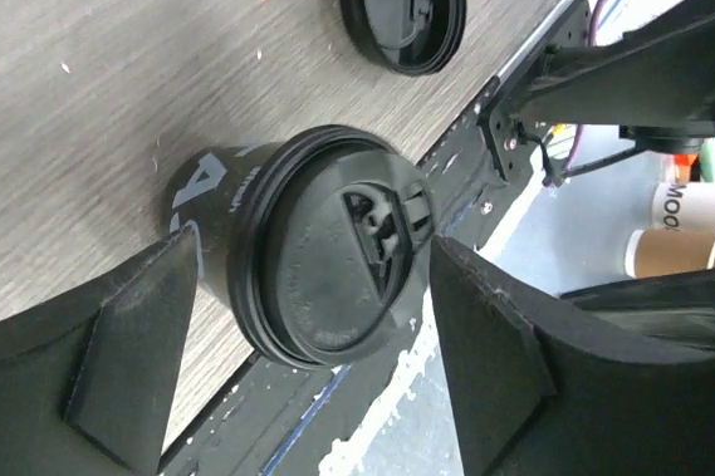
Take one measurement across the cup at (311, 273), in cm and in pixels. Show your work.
Physical size ≈ 7.8 cm
Opposite edges: (287, 141), (329, 365)
Size in the image = √((329 − 287)² + (365 − 141)²) = 228 px
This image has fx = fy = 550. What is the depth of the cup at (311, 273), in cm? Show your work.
Depth = focal length × physical size ÷ size in the image = 550 × 7.8 ÷ 228 = 18.8 cm
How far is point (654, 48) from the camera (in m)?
0.174
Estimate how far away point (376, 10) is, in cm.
31.1
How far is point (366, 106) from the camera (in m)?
0.334
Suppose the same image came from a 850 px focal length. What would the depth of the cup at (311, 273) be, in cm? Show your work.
Depth = focal length × physical size ÷ size in the image = 850 × 7.8 ÷ 228 = 29.1 cm
